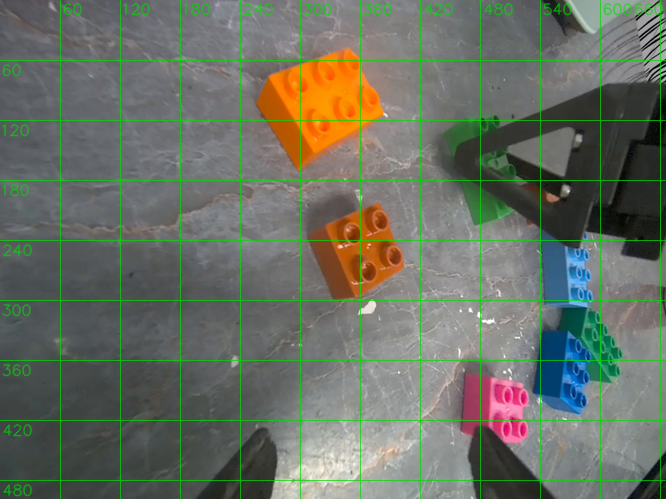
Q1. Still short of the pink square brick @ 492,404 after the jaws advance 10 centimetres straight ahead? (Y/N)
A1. N

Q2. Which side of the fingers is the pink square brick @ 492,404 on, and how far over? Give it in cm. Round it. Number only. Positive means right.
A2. 7

